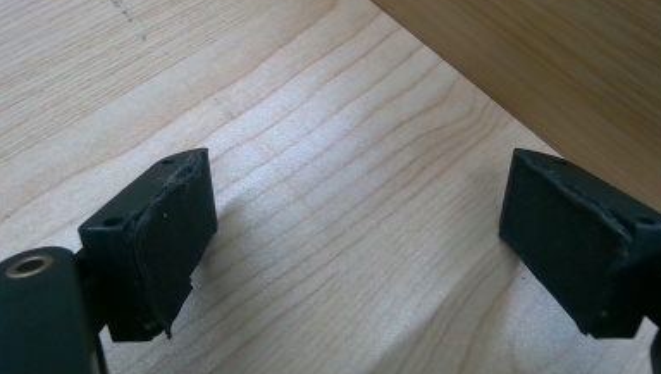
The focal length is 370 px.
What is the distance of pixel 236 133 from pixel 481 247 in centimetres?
7.7

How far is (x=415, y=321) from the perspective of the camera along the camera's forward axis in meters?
0.092

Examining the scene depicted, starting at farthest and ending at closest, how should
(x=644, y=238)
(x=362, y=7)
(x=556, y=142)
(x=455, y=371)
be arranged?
(x=362, y=7)
(x=556, y=142)
(x=455, y=371)
(x=644, y=238)

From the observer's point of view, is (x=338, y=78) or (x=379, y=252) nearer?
(x=379, y=252)

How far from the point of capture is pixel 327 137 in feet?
0.368

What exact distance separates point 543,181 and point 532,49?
4.2cm

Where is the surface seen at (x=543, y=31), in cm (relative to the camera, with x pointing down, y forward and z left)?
(-3.9, 9.1, -5.3)

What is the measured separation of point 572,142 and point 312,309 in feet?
0.278

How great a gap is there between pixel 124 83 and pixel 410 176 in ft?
0.311

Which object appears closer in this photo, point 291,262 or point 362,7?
point 291,262

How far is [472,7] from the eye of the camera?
0.338 feet

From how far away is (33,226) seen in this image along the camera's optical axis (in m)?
0.100

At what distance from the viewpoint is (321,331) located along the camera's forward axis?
0.298 ft

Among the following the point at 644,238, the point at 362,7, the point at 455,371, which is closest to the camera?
the point at 644,238

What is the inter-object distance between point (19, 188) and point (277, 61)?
83 mm

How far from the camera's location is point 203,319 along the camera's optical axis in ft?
0.301

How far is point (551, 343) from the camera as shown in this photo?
0.294ft

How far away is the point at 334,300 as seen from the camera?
9.4 centimetres

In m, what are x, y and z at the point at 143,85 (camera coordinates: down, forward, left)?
(-0.033, 0.119, 0.060)

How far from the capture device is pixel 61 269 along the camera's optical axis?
0.059 meters

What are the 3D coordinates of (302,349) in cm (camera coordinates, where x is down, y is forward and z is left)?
(3.8, 8.9, 0.7)

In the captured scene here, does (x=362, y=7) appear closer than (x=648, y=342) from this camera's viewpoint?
No

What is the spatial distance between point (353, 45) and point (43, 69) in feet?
0.335
